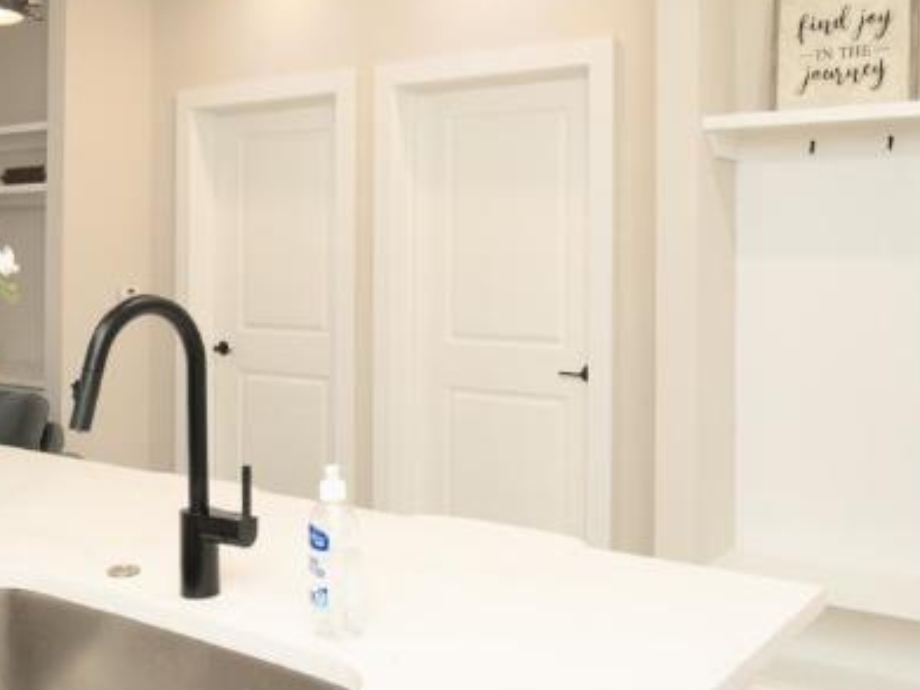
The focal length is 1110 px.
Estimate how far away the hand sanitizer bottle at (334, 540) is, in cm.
127.5
